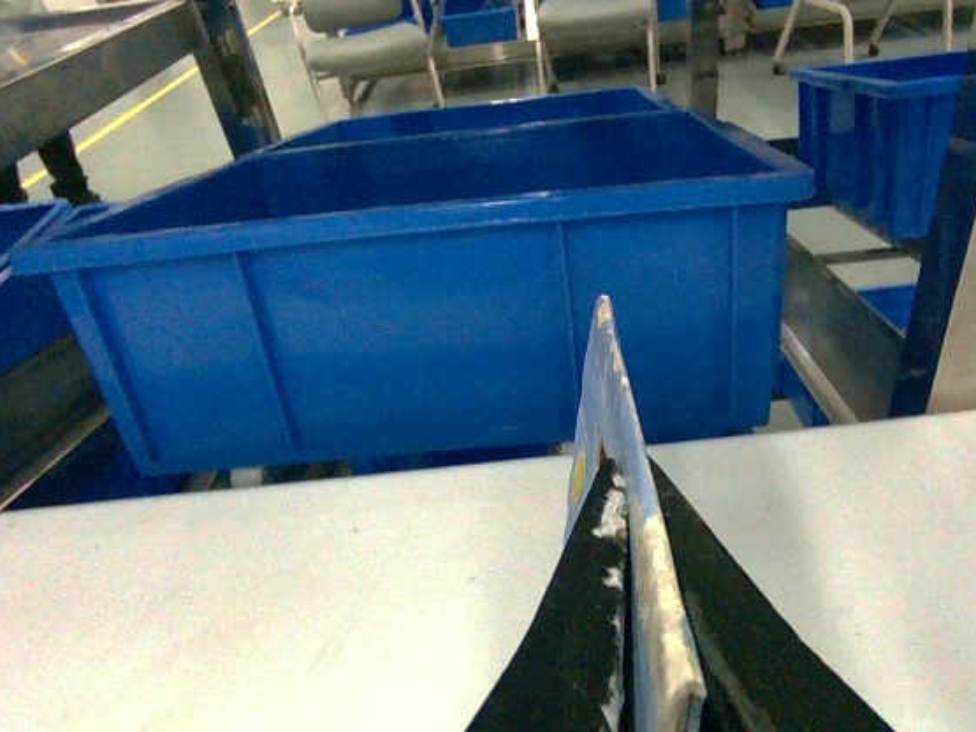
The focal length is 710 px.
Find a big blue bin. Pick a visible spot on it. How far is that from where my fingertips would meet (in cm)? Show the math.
Where the fingertips would meet: pixel (620, 485), depth ≈ 10.0 cm
Big blue bin: pixel (366, 300), depth ≈ 42.6 cm
Ahead = object depth − fingertip depth = 42.6 − 10.0 = 32.6 cm
Right of the fingertips ≈ -12.4 cm
Down from the fingertips ≈ -3.7 cm
Straight-line distance = √(ahead² + right² + down²) = √(32.6² + (-12.4)² + (-3.7)²) = 35.1 cm
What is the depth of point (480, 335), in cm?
43.7
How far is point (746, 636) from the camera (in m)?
0.067
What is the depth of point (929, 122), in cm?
72.8
